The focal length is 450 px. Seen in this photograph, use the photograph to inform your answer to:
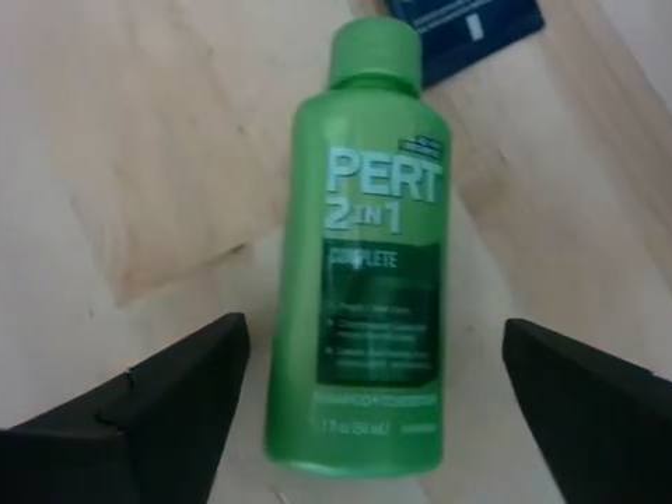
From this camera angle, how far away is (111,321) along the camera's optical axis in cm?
9.9

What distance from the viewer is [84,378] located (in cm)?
9.7

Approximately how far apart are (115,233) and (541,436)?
0.331 ft

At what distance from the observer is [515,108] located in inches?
4.82

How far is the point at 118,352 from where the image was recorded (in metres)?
0.099

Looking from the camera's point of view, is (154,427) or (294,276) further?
(294,276)

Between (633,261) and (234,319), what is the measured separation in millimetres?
106

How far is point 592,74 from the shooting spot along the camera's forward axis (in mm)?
128

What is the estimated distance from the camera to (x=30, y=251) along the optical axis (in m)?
0.099

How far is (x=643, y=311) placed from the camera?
0.393 feet

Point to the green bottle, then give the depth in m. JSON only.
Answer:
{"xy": [364, 240], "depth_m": 0.084}

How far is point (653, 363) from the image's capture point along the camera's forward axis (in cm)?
11.8

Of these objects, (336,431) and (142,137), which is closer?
(336,431)

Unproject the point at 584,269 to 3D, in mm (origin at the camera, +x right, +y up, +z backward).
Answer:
(65, -5, -119)

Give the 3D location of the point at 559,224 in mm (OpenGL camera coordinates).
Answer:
(59, 7, -119)

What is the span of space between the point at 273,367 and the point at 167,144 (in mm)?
59

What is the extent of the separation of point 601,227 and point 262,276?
0.297 feet

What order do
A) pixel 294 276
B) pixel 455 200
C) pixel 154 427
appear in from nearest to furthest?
pixel 154 427 < pixel 294 276 < pixel 455 200
